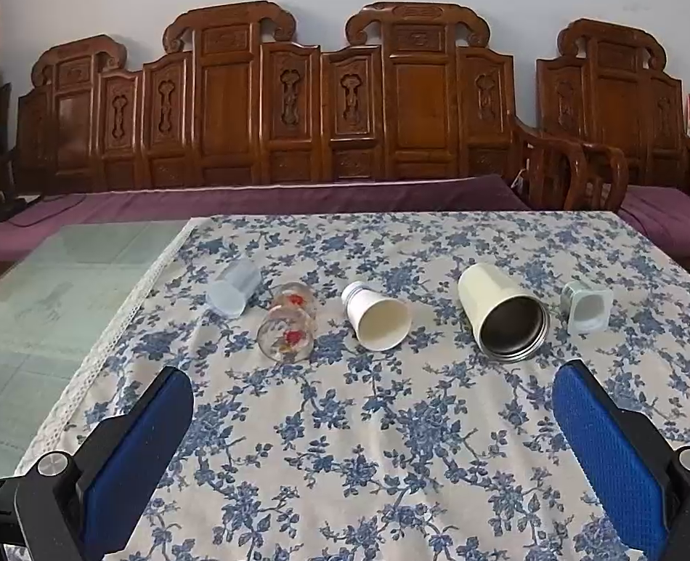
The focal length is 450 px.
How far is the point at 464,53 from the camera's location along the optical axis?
55.82 inches

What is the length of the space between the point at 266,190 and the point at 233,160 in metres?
0.209

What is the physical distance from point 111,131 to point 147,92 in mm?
224

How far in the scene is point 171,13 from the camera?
1.421 m

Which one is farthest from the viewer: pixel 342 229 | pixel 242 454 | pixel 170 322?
pixel 342 229

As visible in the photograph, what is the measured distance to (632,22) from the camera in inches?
51.56

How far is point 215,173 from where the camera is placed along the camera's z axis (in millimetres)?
1574

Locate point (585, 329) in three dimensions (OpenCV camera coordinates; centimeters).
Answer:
(32.6, 7.3, 54.7)

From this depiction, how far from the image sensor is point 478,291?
1.737 feet

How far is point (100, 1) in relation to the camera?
138.2cm

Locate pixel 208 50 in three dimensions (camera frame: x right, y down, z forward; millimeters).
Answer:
(-525, -841, 1451)

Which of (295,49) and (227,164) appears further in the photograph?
(227,164)

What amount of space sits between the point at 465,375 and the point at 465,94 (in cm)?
126.5

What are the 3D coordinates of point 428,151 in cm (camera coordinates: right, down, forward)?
(29.6, -45.5, 151.8)

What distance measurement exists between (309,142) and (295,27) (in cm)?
44.2

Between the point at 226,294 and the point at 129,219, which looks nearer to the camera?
the point at 226,294

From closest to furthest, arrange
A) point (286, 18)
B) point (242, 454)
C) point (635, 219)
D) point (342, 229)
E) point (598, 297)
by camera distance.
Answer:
point (242, 454) < point (598, 297) < point (342, 229) < point (635, 219) < point (286, 18)

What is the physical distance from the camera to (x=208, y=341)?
1.877ft

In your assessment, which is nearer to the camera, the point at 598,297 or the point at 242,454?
the point at 242,454

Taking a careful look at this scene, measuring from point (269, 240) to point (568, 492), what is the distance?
0.670 m

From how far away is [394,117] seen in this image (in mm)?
1502

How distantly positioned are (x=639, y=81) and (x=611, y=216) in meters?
0.953

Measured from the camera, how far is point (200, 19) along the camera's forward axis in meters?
1.402
